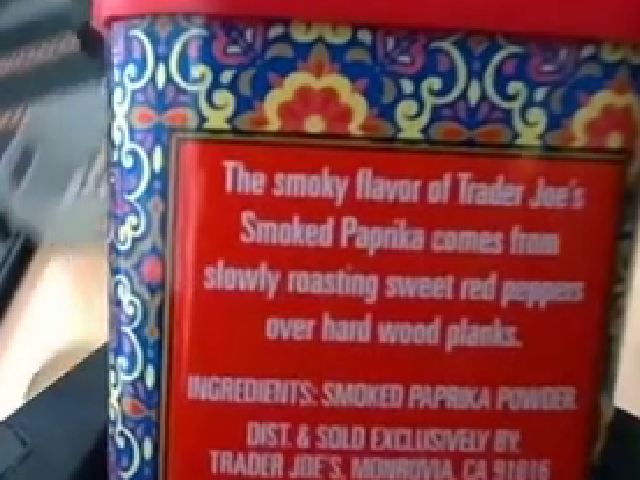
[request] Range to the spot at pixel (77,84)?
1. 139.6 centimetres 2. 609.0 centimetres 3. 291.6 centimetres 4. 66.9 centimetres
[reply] 3
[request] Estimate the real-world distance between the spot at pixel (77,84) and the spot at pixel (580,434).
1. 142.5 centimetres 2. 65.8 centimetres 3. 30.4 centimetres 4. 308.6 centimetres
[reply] 4
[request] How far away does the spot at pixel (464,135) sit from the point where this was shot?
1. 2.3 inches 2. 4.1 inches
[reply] 1
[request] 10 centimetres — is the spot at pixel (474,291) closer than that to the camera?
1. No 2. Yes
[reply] 2
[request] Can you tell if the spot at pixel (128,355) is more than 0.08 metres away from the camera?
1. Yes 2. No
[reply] 2
